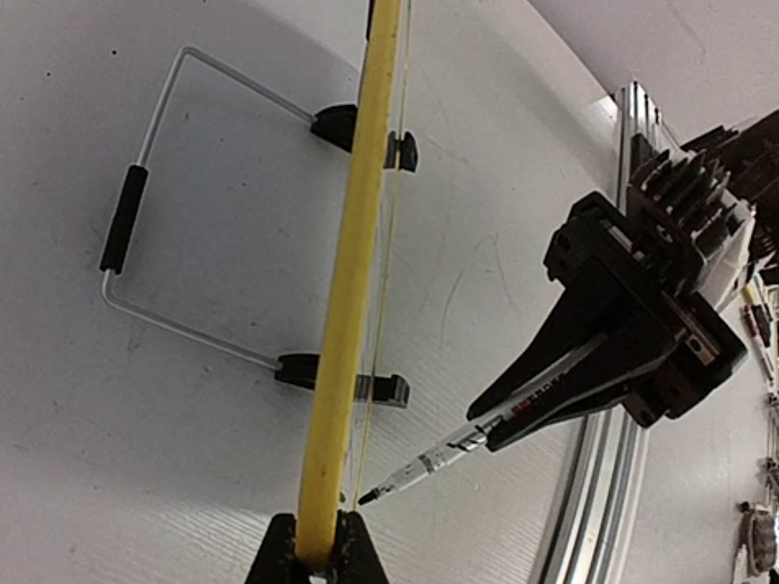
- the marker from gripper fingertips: 12.3 cm
